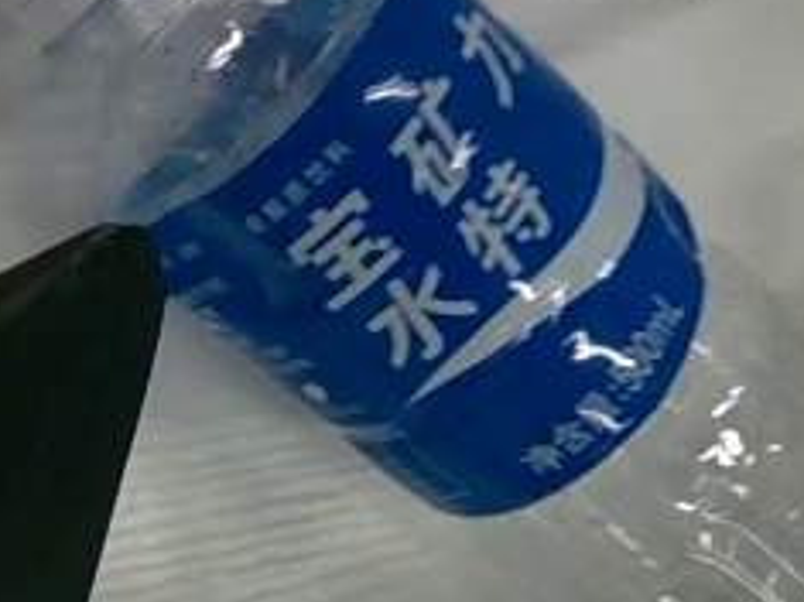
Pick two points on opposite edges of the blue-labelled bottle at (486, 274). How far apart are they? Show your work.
Physical size ≈ 5.7 cm
Edge pixels: (344, 435), (612, 134)
Apparent size = sqrt((612 - 344)^2 + (435 - 134)^2) = 403 px
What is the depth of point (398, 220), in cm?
17.1
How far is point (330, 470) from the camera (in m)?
0.23
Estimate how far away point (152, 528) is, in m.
0.21
